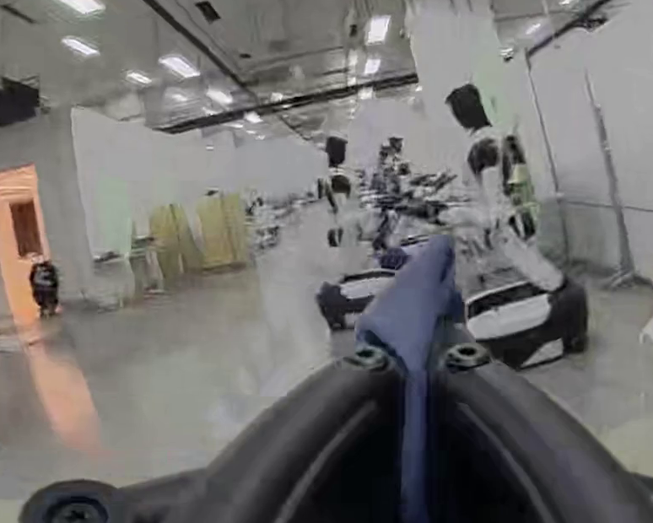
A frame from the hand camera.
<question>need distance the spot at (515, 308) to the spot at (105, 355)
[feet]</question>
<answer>The distance is about 14 ft.</answer>
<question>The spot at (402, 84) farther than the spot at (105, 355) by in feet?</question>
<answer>Around 10 ft deeper.</answer>
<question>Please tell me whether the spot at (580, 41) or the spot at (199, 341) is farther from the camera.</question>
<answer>The spot at (199, 341), by depth.</answer>
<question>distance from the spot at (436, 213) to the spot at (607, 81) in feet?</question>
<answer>It's about 5 ft.</answer>
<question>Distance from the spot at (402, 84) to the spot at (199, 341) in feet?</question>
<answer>They're about 18 ft apart.</answer>
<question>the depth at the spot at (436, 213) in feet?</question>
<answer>That's 7 ft.</answer>
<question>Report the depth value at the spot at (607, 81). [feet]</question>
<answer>I'd say 8 ft.</answer>
